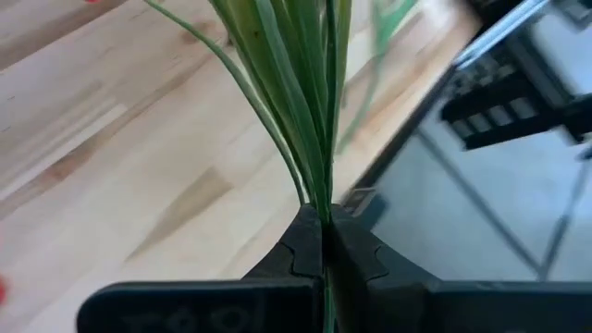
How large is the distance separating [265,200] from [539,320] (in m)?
0.296

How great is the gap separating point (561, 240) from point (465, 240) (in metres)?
0.835

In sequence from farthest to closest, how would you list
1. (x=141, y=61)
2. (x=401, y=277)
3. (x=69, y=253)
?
(x=141, y=61) → (x=69, y=253) → (x=401, y=277)

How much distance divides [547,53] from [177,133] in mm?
640

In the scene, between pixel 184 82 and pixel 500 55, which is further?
pixel 500 55

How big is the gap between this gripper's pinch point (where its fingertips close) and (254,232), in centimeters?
21.8

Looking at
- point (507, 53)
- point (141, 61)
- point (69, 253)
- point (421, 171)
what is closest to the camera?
point (69, 253)

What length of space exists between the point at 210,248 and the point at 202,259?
0.50 inches

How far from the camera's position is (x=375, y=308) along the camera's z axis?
0.056 metres

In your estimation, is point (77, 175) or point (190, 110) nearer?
point (77, 175)

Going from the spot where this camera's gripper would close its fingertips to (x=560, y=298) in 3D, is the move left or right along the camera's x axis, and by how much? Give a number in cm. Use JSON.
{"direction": "right", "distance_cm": 2.1}

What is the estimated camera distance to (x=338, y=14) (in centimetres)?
9.8

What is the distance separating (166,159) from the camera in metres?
0.295

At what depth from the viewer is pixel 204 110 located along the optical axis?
31.7cm

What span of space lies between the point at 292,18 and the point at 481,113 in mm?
646

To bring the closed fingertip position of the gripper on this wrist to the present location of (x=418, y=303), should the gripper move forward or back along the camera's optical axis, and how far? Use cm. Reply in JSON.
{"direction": "back", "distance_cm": 6.9}

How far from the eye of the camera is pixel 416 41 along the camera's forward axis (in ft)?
1.480

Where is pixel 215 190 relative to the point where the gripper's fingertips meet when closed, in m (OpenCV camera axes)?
(-0.094, 0.003, 0.198)

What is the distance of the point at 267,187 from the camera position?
329 mm

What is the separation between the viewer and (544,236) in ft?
5.900

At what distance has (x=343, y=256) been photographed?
0.076 m

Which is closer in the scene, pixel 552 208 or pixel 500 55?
pixel 500 55

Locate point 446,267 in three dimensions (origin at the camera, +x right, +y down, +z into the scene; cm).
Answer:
(73.6, 48.9, 147.4)

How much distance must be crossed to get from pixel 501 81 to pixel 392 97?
293mm

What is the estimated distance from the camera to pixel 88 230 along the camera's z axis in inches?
10.32

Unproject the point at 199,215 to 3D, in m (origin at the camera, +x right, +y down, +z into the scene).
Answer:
(-0.098, 0.046, 0.298)

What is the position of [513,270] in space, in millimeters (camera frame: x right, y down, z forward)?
(1203, 566, 1649)
